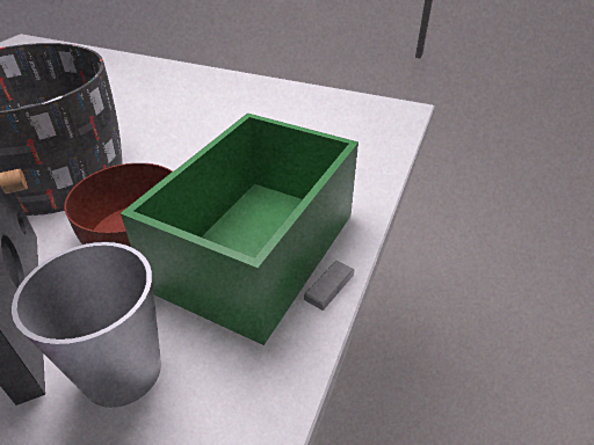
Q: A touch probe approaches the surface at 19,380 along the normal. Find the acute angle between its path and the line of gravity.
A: 90 degrees
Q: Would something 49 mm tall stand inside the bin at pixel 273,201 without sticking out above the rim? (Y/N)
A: Y
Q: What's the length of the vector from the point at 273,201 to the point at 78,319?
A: 236 mm
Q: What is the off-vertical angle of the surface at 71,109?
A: 1 degree
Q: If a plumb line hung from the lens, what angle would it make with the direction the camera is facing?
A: 49 degrees
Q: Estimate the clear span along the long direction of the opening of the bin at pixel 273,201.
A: 173 mm
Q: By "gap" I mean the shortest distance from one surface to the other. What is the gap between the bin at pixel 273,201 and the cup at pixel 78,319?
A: 30 mm
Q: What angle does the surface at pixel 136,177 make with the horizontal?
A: 87 degrees
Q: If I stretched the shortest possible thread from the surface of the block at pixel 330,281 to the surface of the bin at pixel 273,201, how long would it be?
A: 8 mm
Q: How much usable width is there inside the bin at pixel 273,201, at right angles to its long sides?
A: 112 mm
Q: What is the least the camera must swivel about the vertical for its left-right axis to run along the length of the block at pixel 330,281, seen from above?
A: 54 degrees
